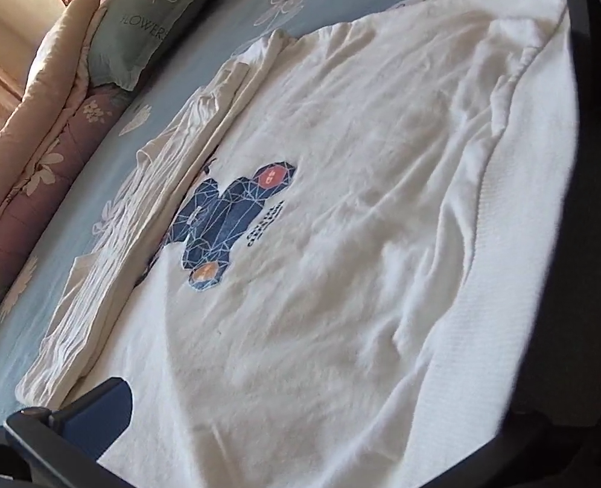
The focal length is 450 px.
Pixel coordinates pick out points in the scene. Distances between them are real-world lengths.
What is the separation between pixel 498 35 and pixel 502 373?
0.738 feet

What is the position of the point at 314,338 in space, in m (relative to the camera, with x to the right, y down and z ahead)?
(0.006, 0.042, 0.198)

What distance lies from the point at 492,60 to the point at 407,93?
57 mm

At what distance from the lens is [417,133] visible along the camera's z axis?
0.764 ft

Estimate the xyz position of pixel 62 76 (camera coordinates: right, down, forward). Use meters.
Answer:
(-0.571, -0.419, 0.934)

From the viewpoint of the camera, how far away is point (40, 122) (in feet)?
2.99

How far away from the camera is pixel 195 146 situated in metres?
0.41

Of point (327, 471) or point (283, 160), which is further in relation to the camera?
point (283, 160)

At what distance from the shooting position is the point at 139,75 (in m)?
0.88

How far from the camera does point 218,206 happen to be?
32.5 centimetres

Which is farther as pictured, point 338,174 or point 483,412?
point 338,174

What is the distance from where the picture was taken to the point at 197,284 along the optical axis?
28.1cm

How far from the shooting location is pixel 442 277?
0.556 feet

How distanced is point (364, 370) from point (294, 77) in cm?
29.3

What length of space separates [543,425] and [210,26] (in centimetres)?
95.1

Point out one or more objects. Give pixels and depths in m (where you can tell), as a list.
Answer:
- white sweatshirt [344,232]: 0.218 m
- rolled floral quilt [0,232]: 0.850 m
- band [139,232]
- ribbed hem [495,262]
- grey-green pillow [145,21]: 0.897 m

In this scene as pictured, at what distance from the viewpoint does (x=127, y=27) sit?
0.89 m

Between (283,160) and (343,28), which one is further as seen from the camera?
(343,28)
